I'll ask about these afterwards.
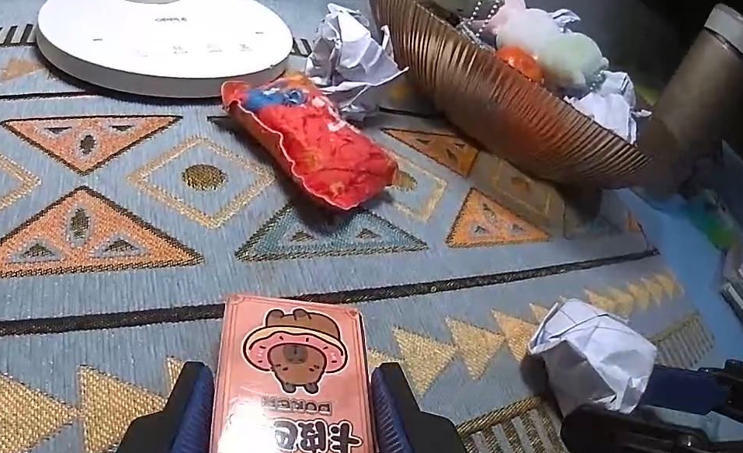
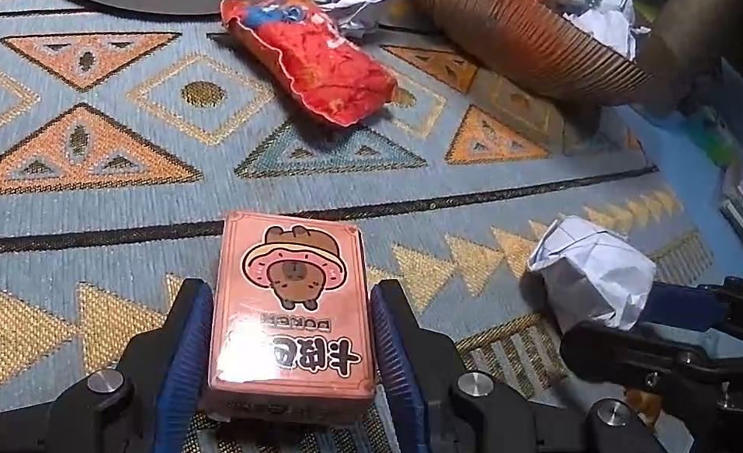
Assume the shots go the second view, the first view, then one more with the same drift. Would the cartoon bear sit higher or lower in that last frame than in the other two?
Lower
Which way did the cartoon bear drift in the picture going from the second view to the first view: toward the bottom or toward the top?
Toward the bottom
